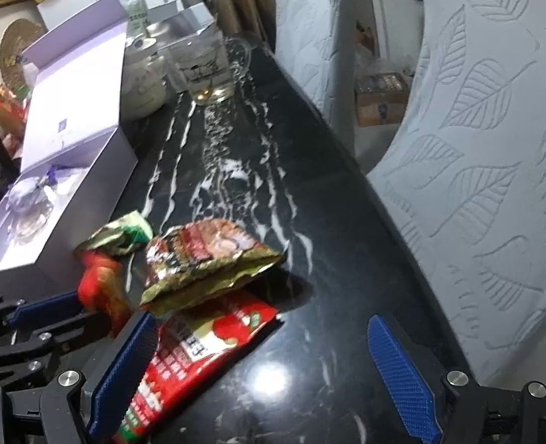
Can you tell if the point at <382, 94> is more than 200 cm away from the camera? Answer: No
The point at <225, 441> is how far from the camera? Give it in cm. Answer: I'd estimate 13.6 cm.
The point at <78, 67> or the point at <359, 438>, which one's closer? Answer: The point at <359, 438> is nearer.
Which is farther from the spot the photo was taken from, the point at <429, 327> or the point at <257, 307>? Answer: The point at <257, 307> is more distant.
